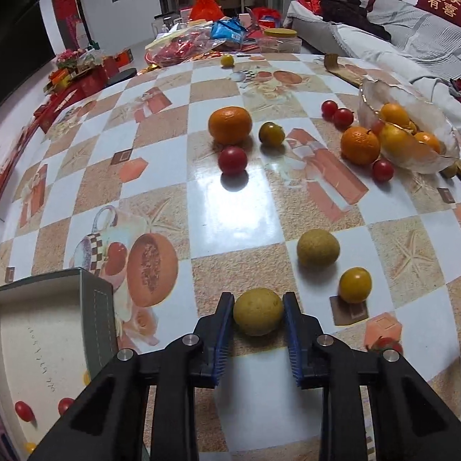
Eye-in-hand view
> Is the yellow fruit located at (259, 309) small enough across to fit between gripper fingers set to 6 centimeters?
yes
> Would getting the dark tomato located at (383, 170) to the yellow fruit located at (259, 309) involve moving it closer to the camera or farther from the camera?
closer
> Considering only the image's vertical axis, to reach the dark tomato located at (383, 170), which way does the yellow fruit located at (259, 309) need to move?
up
